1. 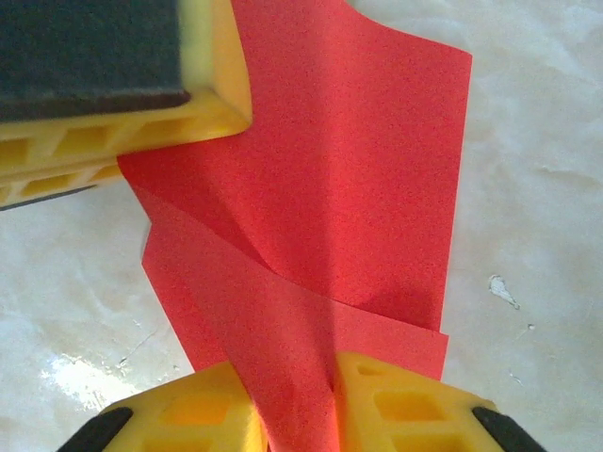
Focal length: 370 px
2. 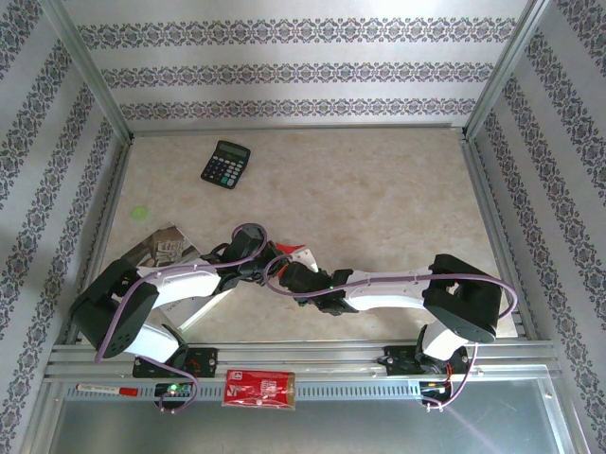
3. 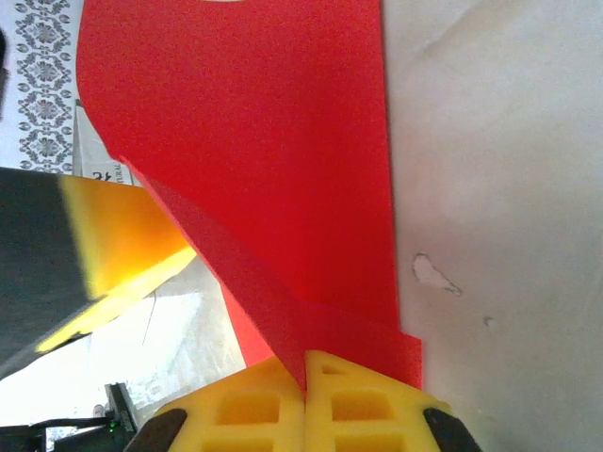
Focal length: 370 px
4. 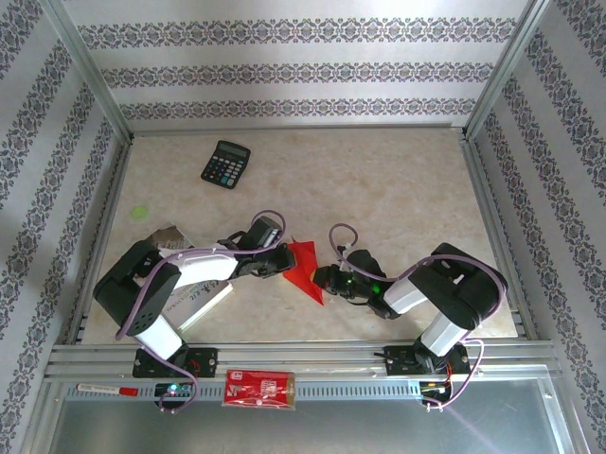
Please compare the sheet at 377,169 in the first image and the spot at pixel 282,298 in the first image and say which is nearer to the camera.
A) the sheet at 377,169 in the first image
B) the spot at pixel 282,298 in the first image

B)

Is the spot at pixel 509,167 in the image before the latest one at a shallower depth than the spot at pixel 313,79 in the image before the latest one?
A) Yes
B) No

A)

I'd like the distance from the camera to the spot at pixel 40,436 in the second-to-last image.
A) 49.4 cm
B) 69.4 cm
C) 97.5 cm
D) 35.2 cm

D)

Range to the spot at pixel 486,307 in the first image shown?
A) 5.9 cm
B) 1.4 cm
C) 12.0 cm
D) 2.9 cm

C)

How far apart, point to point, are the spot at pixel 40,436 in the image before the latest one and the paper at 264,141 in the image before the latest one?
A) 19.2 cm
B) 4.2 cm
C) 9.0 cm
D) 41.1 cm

D)

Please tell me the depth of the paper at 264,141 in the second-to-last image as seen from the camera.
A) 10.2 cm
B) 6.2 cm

A)

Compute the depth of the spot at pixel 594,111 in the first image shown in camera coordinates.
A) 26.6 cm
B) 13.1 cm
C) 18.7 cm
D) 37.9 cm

B)

